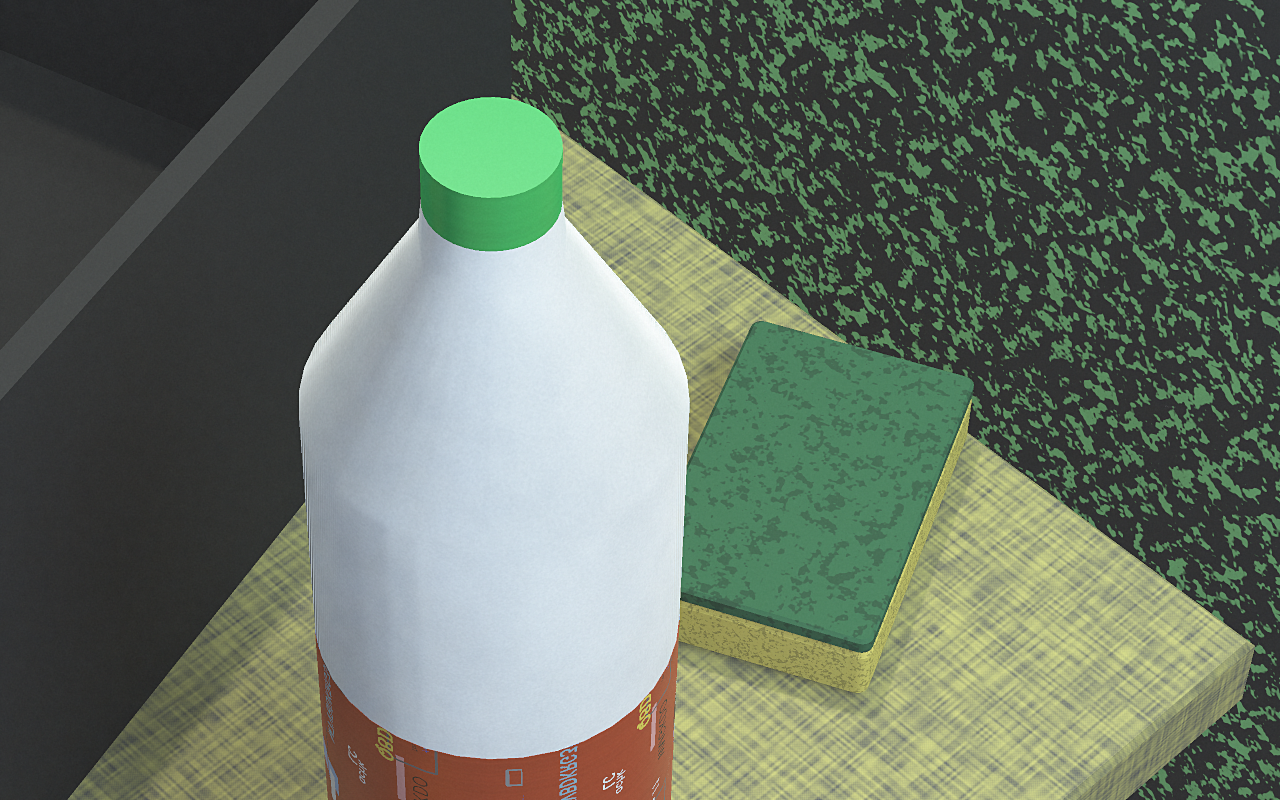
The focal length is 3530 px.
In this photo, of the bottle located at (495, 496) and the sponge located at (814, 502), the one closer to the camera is the bottle.
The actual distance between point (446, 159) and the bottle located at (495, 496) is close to 77mm.
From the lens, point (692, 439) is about 1095mm away.
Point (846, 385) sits 1076mm from the camera.
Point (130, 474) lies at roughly 956mm from the camera.
